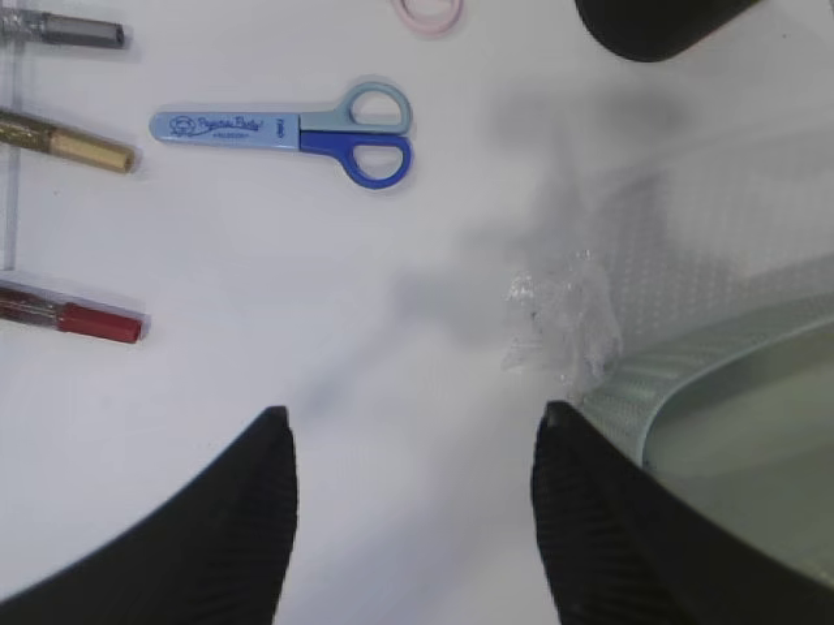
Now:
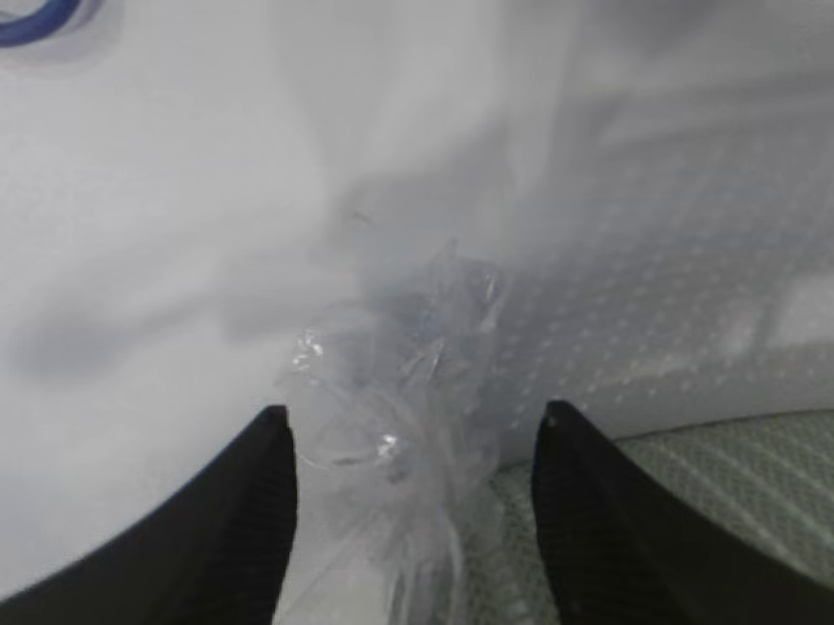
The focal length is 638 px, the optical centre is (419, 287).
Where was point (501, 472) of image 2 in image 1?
[621, 364]
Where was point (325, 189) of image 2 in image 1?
[504, 226]
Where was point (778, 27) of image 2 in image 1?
[686, 122]
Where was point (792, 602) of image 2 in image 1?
on the gripper
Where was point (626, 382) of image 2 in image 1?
[674, 305]
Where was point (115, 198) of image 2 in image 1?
[421, 244]
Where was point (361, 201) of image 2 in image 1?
[520, 229]
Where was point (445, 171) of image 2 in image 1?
[554, 210]
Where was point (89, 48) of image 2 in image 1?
[408, 186]
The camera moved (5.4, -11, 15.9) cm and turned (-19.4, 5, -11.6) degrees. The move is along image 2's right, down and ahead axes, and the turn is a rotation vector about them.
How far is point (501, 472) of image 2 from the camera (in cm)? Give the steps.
In image 1: (621, 364)
Lens distortion: small
Without the rotation = (621, 364) rotated by (19.4, -5, 11.6) degrees = (565, 181)
Parallax in y = 181 - 472 = -291 px
Pixels from centre = 181 - 287 = -106 px
Depth = (focal length * move down - pixels from centre * move ahead) / parallax = (638 * (-11) - (-106) * 15.9) / (-291) = (-7018 - (-1685.4)) / (-291) = -5332.6 / (-291) = 18.3 cm
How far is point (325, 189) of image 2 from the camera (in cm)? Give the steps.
In image 1: (504, 226)
Lens distortion: small
Without the rotation = (504, 226) rotated by (19.4, -5, 11.6) degrees = (487, 10)
Parallax in y = 10 - 189 = -179 px
Pixels from centre = 10 - 287 = -277 px
Depth = (focal length * move down - pixels from centre * move ahead) / parallax = (638 * (-11) - (-277) * 15.9) / (-179) = (-7018 - (-4404.3)) / (-179) = -2613.7 / (-179) = 14.6 cm
